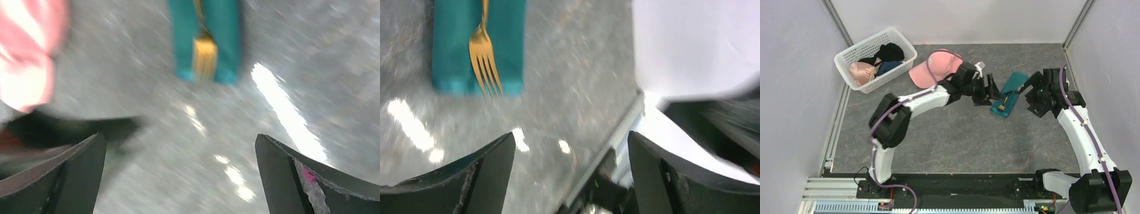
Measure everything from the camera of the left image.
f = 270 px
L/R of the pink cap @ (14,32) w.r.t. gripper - Left.
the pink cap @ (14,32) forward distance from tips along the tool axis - 26 cm.
